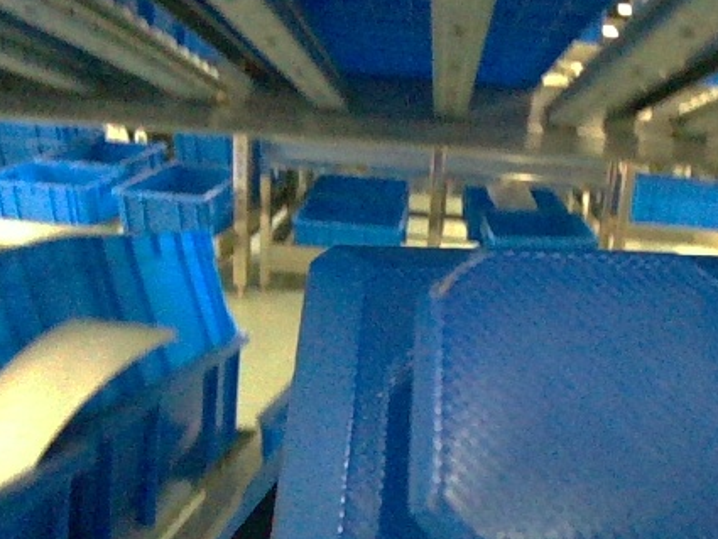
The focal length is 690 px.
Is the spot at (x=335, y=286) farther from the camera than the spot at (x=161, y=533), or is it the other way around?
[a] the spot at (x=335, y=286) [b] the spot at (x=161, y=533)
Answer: [b]
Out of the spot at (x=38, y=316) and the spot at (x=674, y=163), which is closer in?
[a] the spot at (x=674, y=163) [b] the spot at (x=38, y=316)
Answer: [b]
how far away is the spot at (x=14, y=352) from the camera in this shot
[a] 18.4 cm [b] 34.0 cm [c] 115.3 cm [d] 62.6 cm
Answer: [d]
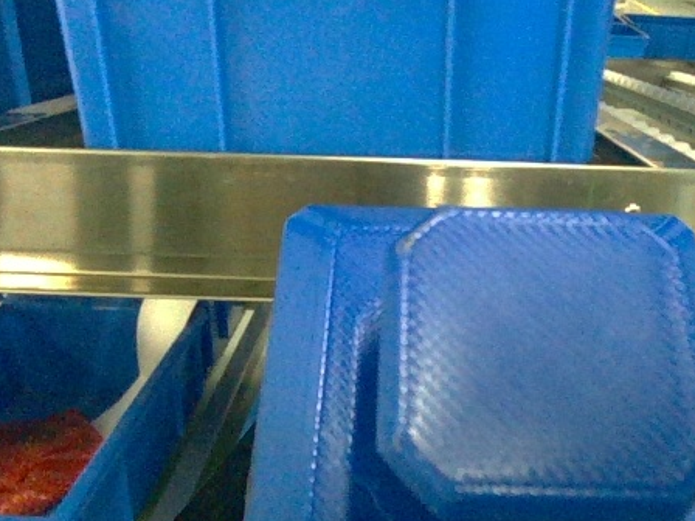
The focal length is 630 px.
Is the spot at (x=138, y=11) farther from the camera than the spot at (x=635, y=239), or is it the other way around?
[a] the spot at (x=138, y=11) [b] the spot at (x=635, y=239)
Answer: [a]
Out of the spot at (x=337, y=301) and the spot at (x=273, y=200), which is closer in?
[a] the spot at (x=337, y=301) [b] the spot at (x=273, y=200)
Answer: [a]
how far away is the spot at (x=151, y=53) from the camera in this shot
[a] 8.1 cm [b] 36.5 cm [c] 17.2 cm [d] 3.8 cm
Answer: [b]
